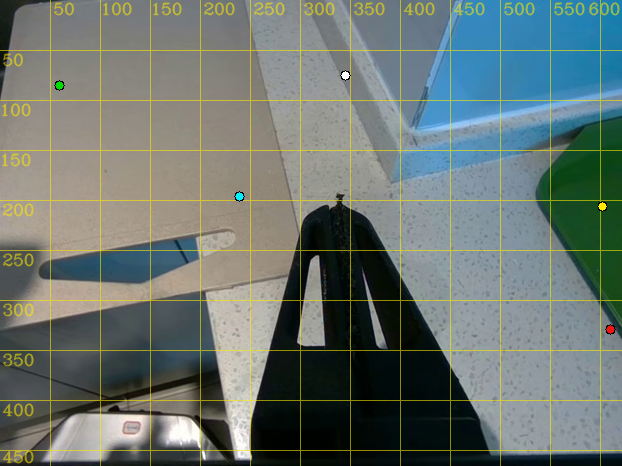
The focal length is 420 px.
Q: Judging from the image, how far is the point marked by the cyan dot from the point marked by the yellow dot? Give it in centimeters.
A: 30.8 centimetres
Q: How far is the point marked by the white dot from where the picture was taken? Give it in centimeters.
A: 40.8 centimetres
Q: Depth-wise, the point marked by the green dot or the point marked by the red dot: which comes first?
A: the point marked by the red dot
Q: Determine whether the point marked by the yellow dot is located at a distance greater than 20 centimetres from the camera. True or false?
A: true
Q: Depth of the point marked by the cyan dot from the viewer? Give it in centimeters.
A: 34.9 centimetres
